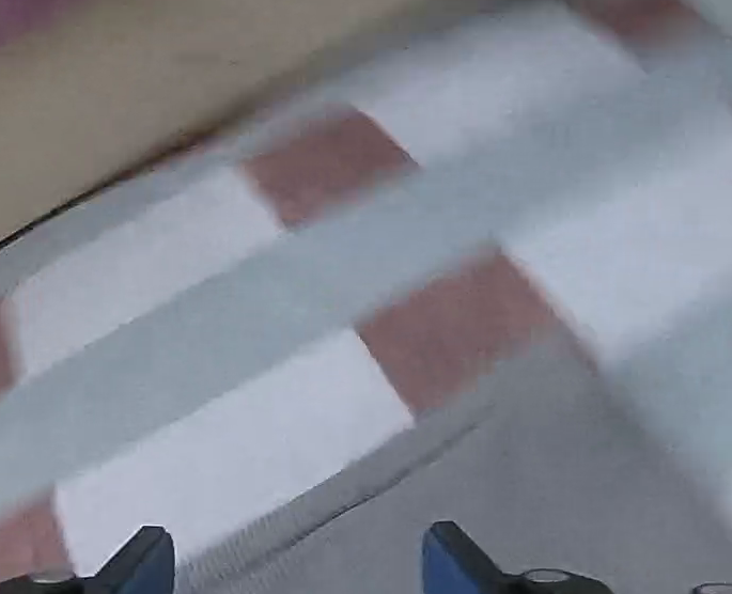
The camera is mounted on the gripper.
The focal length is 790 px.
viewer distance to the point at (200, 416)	11.7 inches.
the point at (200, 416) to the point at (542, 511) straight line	5.2 inches.
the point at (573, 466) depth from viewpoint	9.9 inches.
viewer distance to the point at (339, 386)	11.4 inches.
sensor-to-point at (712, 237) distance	11.7 inches.
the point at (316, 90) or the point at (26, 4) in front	The point at (26, 4).
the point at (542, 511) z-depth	9.6 inches.
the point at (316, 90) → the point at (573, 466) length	9.7 inches.
